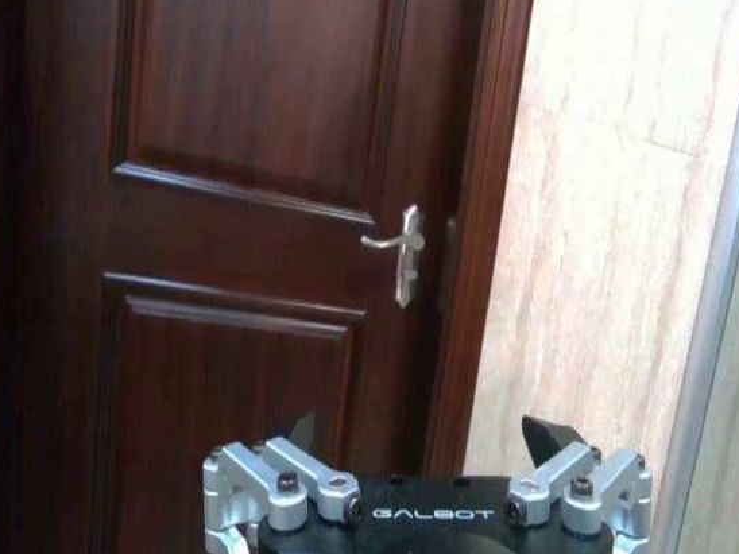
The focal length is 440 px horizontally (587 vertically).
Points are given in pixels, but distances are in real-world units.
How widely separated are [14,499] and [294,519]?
2.865 ft

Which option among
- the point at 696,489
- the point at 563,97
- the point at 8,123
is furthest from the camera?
the point at 696,489

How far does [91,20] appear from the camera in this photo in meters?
0.702

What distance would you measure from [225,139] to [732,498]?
119.0 centimetres

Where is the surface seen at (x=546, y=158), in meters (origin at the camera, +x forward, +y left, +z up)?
(0.766, -0.317, 0.159)

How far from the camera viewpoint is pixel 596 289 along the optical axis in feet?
2.671

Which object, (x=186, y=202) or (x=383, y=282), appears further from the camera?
(x=383, y=282)

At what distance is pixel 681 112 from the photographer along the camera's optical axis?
0.805 meters

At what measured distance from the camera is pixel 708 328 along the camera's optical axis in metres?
0.846

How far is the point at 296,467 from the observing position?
0.491 ft

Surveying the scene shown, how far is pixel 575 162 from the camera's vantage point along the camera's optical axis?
2.550ft

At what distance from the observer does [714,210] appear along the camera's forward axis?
2.771 feet

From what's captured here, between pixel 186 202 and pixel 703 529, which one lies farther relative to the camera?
pixel 703 529

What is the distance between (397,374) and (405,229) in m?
0.213

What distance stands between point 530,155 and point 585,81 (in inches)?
5.66

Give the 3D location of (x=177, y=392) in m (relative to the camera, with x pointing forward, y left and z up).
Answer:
(0.794, 0.335, -0.153)

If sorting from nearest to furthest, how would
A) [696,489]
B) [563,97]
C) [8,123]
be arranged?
[8,123], [563,97], [696,489]

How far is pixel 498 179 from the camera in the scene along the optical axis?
2.403ft

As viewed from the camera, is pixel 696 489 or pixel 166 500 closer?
pixel 166 500

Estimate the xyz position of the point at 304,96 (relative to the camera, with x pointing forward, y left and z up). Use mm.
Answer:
(773, 111, 235)

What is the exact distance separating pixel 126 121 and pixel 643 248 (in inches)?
36.98

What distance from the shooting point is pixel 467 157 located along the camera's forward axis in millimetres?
750

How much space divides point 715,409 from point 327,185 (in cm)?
88.4
